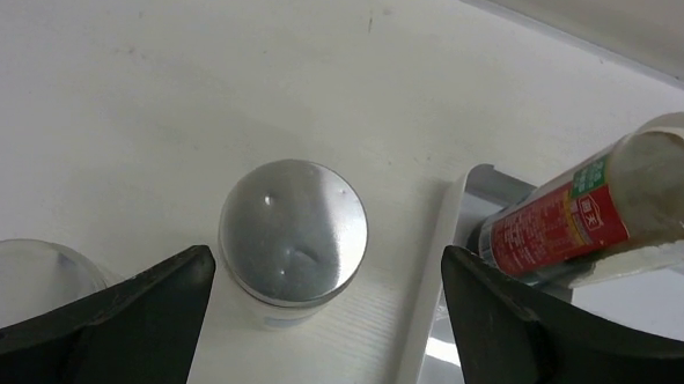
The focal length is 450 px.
Operator: How much more forward travel do the fingers need to be level with the silver lid @ (293, 222)?
Robot: approx. 0.023 metres
Operator: You're trying to reach the silver lid @ (293, 222). Move left or right?
Robot: left
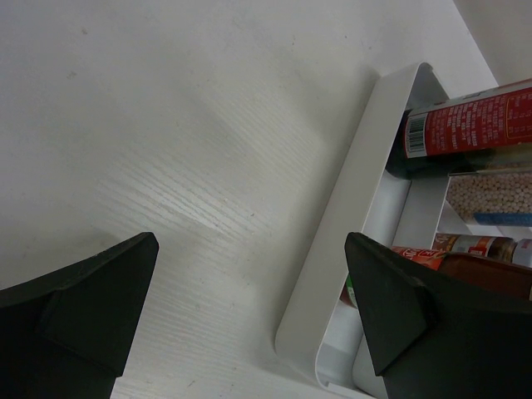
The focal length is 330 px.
Operator: How much more forward travel do the fingers need to be level with the blue label?
Robot: approx. 0.098 metres
Operator: You're trying to reach the tall dark bottle. Move left or right?
Robot: right
